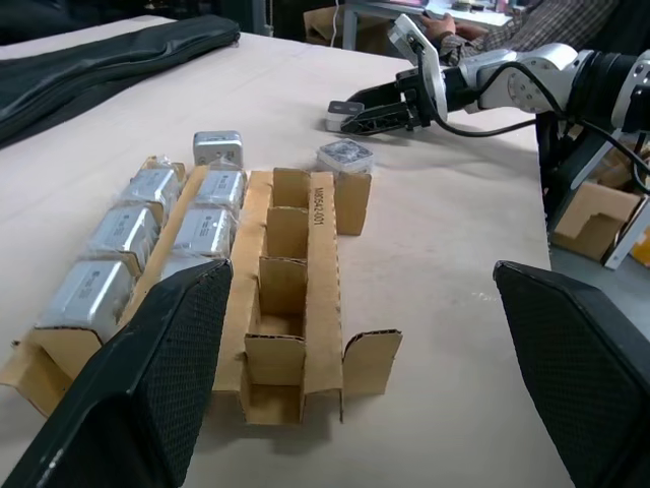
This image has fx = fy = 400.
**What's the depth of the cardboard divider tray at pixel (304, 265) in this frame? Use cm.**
About 20.7 cm from the camera.

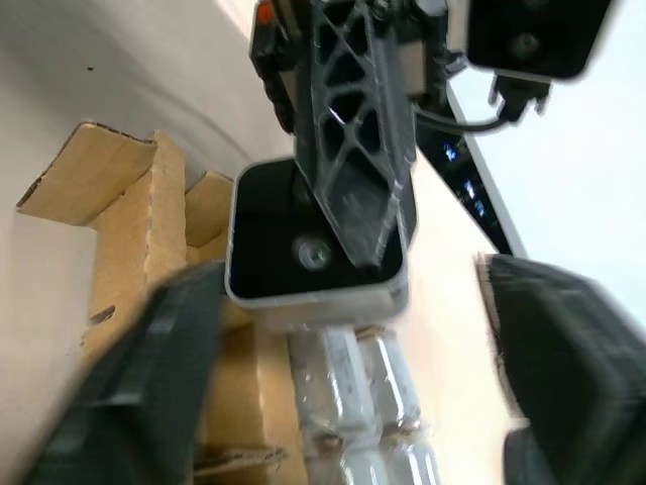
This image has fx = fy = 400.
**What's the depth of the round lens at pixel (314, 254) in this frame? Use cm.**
About 9.1 cm from the camera.

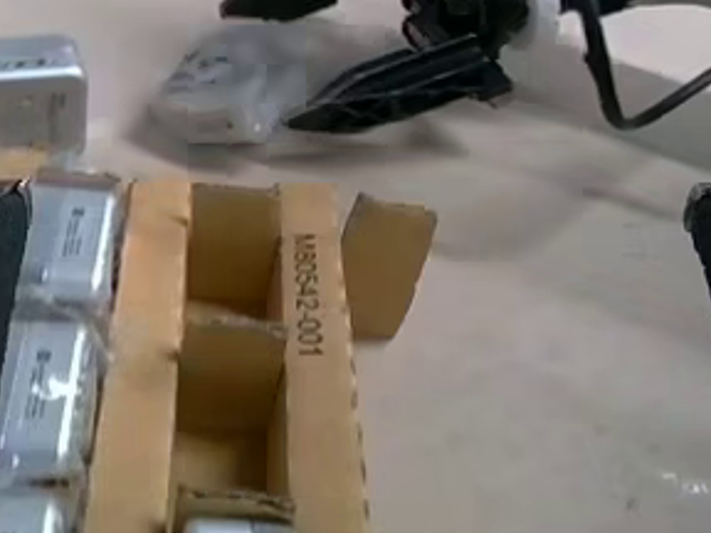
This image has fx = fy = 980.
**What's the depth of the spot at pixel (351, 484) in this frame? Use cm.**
About 21.8 cm from the camera.

